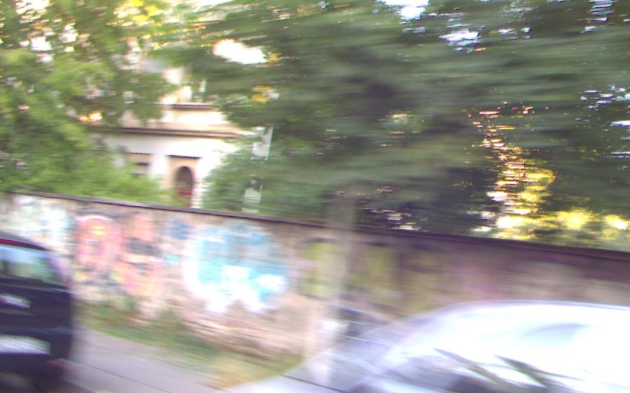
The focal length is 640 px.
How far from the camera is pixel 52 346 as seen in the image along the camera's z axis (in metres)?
6.28

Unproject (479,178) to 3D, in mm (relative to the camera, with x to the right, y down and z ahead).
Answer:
(2506, -284, 9638)

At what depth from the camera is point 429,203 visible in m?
11.4

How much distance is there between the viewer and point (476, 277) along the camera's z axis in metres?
7.53

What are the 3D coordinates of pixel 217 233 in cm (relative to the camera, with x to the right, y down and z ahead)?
(-150, 59, 1071)

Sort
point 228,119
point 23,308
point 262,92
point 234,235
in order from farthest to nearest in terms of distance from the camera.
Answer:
point 234,235 > point 228,119 > point 262,92 > point 23,308

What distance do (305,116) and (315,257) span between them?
9.16ft

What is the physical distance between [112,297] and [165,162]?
1080 cm

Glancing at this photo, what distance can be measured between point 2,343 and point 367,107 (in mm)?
3726

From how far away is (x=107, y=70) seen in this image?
19316mm

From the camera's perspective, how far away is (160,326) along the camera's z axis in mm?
10741

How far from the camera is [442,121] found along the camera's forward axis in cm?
621

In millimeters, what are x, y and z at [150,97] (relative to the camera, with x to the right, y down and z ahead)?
(-4777, -2779, 21036)

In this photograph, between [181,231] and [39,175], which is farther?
[39,175]

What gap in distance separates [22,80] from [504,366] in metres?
14.9

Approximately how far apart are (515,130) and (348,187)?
1.68m

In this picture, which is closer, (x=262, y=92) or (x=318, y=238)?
(x=262, y=92)

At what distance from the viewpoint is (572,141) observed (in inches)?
224

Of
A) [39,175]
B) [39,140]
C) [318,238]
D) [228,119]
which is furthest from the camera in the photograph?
[39,140]

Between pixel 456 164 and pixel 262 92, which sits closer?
pixel 456 164

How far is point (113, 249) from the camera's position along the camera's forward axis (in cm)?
1243

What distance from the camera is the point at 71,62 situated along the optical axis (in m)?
19.4

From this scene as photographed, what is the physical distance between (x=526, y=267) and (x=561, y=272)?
17.7 inches
